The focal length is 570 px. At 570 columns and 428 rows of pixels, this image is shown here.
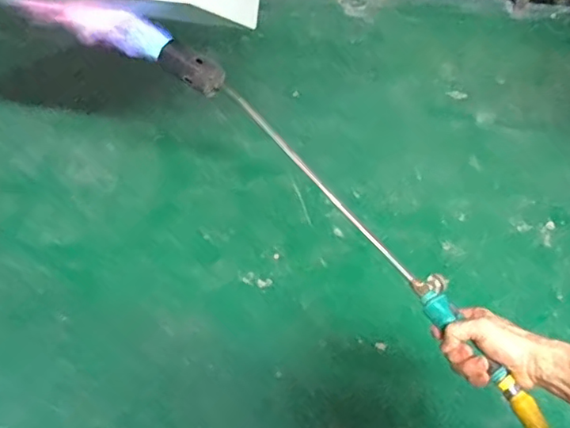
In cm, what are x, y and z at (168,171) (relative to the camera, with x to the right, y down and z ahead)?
(-32.1, -11.6, 155.9)

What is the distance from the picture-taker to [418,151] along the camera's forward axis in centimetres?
153.3

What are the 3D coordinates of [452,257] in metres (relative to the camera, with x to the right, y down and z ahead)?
(0.404, 0.106, 1.370)

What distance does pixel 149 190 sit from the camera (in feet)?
4.97

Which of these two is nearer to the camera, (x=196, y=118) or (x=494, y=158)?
(x=494, y=158)

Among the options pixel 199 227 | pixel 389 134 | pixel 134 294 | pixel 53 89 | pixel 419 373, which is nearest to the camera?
pixel 419 373

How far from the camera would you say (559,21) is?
185.0 cm

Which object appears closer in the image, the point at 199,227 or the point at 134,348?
the point at 134,348

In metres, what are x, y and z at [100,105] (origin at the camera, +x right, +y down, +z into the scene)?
(-0.577, -0.337, 1.771)

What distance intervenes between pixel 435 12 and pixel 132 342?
1463 millimetres

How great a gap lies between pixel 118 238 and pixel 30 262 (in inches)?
8.23

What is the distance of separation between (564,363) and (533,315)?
79.7 cm

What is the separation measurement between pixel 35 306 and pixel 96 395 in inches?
10.89

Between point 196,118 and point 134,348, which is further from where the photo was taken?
point 196,118

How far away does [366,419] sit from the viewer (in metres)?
1.14

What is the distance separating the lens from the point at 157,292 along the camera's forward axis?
1.31 meters

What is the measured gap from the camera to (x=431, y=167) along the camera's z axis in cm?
150.7

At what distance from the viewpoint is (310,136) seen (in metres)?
1.68

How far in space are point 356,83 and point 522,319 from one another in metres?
0.83

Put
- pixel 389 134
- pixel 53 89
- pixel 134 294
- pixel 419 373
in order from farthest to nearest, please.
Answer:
pixel 53 89 > pixel 389 134 > pixel 134 294 > pixel 419 373

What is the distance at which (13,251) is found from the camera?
54.04 inches

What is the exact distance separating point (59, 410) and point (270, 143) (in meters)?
0.83

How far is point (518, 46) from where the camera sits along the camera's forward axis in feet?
6.31
